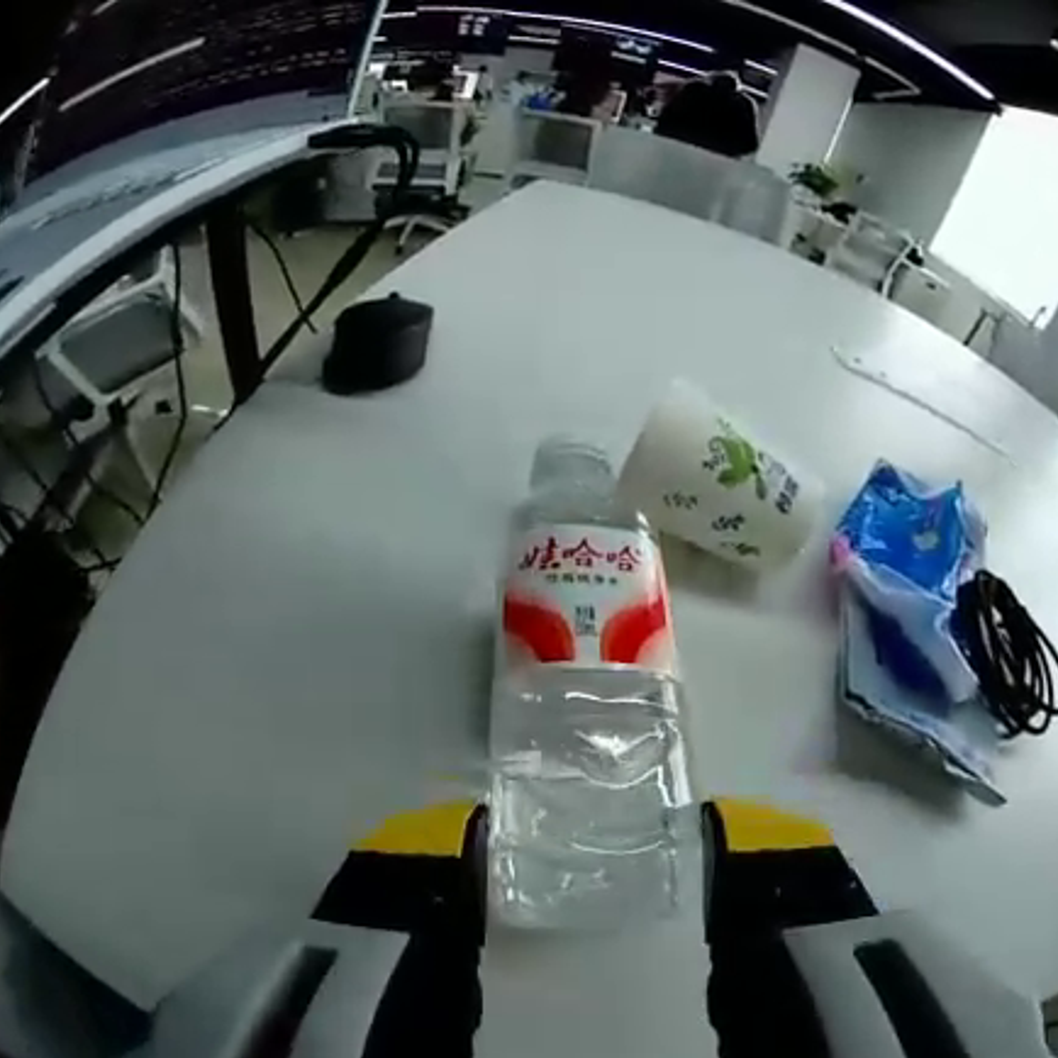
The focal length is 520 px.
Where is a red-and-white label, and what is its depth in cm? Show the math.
Position in the image: (583, 586)
Edge pixels: (506, 592), (666, 600)
Size in the image = sqrt((666 - 506)**2 + (600 - 592)**2) = 160 px
Real size ~ 4.5 cm
Distance = focal length * real size / size in the image = 520 * 4.5 / 160 = 14.6 cm
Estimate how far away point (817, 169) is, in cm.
248.9
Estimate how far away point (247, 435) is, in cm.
21.6
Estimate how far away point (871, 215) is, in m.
2.311
